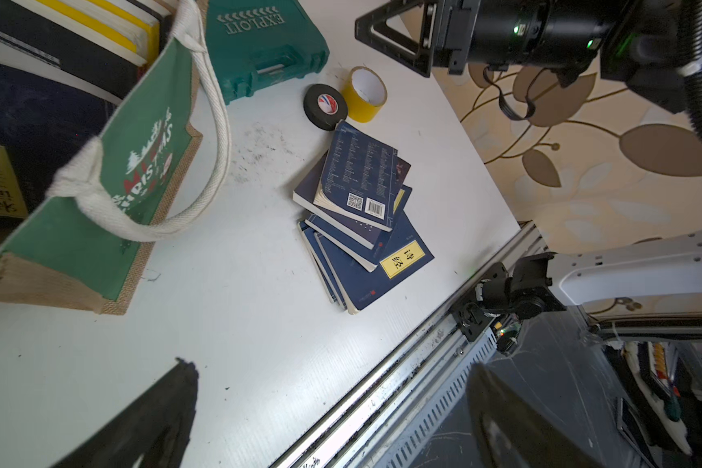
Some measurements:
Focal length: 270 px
Suppose a haze effect is added that grows stronger toward the top of the picture; which of the dark book located at <361, 286> or the dark-covered book located at <358, 189> looks hazier?
a. the dark book
b. the dark-covered book
=> b. the dark-covered book
Which is safer from a crop that removes the bottom part of the photo, the dark-covered book located at <358, 189> or the dark book located at <361, 286>?
a. the dark-covered book
b. the dark book
=> a. the dark-covered book
